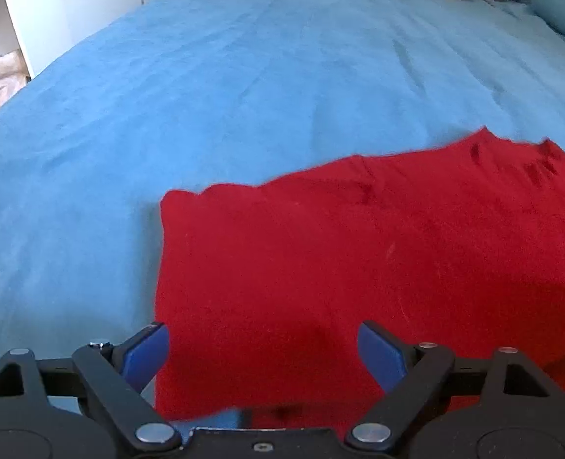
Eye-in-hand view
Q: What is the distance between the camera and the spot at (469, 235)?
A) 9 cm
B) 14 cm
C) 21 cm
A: C
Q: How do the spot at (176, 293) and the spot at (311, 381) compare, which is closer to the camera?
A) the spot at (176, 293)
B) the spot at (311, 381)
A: B
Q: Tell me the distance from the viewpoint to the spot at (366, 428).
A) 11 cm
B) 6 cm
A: B
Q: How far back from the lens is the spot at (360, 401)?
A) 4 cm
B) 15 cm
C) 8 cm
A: B
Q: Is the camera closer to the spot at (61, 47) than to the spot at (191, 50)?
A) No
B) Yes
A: A
